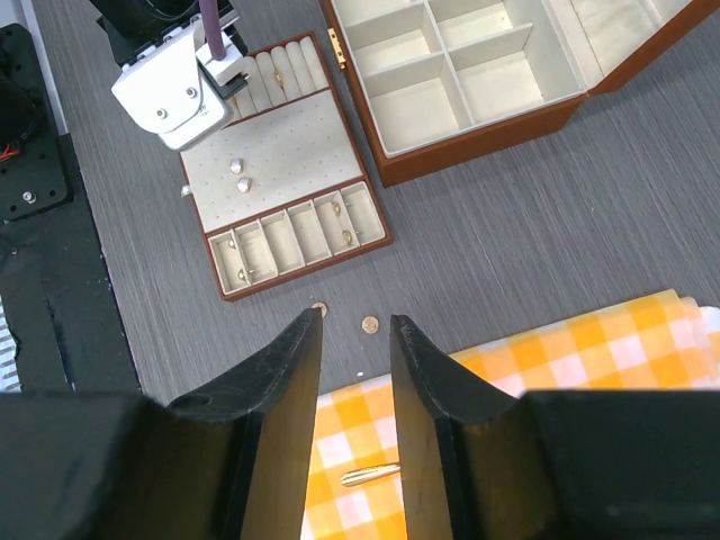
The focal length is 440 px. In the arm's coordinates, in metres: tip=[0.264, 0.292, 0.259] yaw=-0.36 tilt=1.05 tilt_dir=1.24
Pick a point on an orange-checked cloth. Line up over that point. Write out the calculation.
Orange-checked cloth: at (630, 371)
Where the gripper would land: (369, 338)
Error right in the picture ≈ 0.218 m
Error up in the picture ≈ -0.027 m
Picture right, in the arm's axes = (cos(yaw), sin(yaw)) = (cos(-0.36), sin(-0.36)) = (0.936, -0.352)
Picture up, in the arm's axes = (-sin(yaw), cos(yaw)) = (0.352, 0.936)
Move = error right × picture right + error up × picture up = 0.218 × (0.936, -0.352) + (-0.027) × (0.352, 0.936) = (0.195, -0.102) m
New position = tip + move = (0.264, 0.292) + (0.195, -0.102) = (0.459, 0.190) m
Distance to move = √(0.195² + (-0.102)²) = 0.220 m
Lined up before the move (within 0.02 m)? 0.220 ≥ 0.02, so no
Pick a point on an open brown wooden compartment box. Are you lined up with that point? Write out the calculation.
Open brown wooden compartment box: at (473, 79)
Where the gripper would land: (369, 338)
Error right in the picture ≈ 0.096 m
Error up in the picture ≈ 0.238 m
Picture right, in the arm's axes = (cos(yaw), sin(yaw)) = (cos(-0.36), sin(-0.36)) = (0.936, -0.352)
Picture up, in the arm's axes = (-sin(yaw), cos(yaw)) = (0.352, 0.936)
Move = error right × picture right + error up × picture up = 0.096 × (0.936, -0.352) + 0.238 × (0.352, 0.936) = (0.174, 0.189) m
New position = tip + move = (0.264, 0.292) + (0.174, 0.189) = (0.438, 0.481) m
Distance to move = √(0.174² + 0.189²) = 0.257 m
Lined up (within 0.02 m)? 0.257 ≥ 0.02, so no
